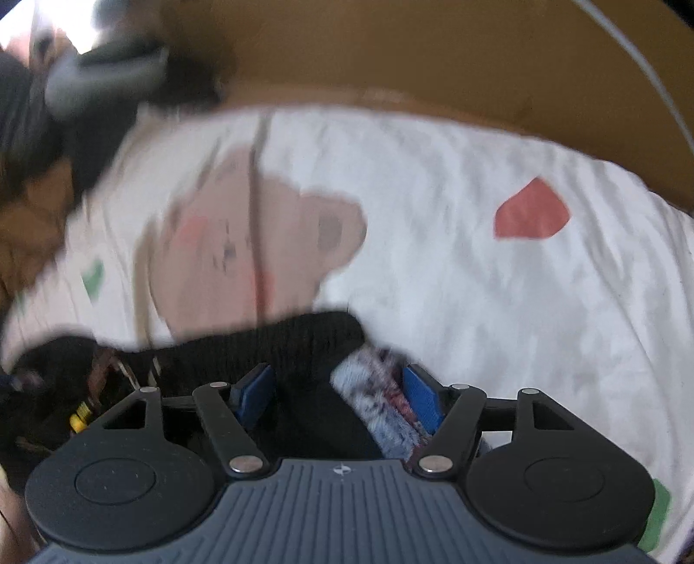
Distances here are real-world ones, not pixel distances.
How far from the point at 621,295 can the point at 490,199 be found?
0.127 meters

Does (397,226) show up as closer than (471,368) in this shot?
No

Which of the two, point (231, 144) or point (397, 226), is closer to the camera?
point (397, 226)

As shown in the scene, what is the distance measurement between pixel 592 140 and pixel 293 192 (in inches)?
12.11

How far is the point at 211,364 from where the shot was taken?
6.05 inches

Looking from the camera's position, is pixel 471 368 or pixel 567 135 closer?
pixel 471 368

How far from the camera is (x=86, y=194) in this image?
339mm

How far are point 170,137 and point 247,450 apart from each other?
468mm

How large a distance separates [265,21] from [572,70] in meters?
0.420

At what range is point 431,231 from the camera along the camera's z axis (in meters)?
0.224

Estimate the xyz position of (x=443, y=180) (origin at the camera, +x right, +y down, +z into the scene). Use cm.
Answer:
(7.9, -9.1, 24.5)

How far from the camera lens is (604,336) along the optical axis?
16.0 centimetres

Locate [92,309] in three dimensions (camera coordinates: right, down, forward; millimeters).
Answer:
(-267, 19, 259)

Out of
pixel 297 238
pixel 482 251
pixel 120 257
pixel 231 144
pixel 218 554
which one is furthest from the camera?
pixel 231 144

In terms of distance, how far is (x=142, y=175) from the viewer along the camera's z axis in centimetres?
34.4

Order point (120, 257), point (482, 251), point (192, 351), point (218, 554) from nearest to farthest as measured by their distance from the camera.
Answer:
1. point (218, 554)
2. point (192, 351)
3. point (482, 251)
4. point (120, 257)

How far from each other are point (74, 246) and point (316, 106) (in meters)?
0.380

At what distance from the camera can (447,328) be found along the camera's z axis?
18.9 centimetres

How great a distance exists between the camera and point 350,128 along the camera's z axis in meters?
0.299

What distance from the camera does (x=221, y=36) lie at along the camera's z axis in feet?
1.331

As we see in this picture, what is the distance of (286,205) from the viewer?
10.29 inches

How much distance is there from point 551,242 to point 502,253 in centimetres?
4.4

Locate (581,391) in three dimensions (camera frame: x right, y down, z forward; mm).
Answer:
(142, 60, 151)
